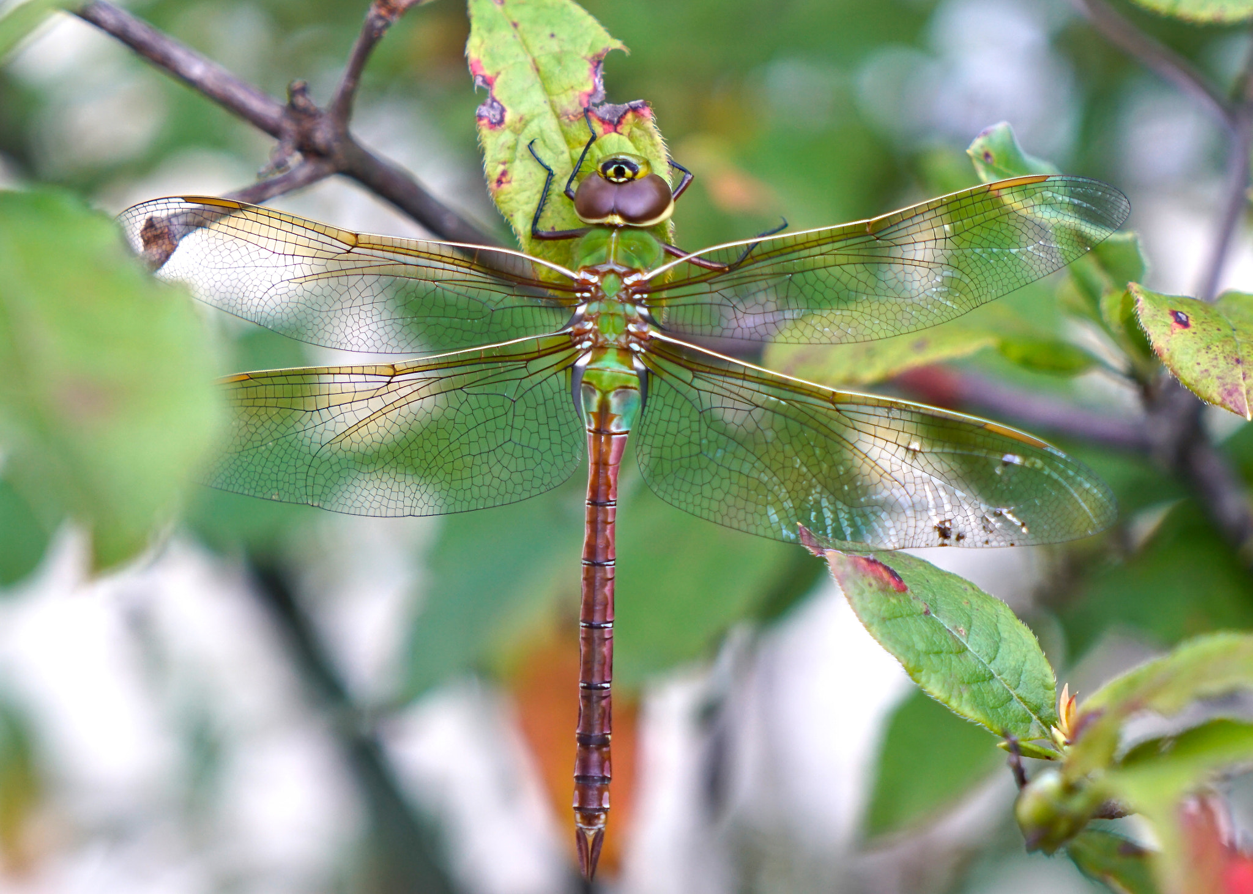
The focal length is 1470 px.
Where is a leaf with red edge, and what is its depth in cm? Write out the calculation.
Position in the image: (951, 639)
Endpoints: (803, 529), (1056, 721)
Size in pixels = √((1056 - 803)² + (721 - 529)²) = 318 px
Physical size ≈ 3.4 cm
Distance = focal length · physical size / size in pixels = 1470 · 3.4 / 318 = 15.7 cm
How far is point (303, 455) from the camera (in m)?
0.21
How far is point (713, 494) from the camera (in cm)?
21.3
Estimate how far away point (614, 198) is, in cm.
19.3
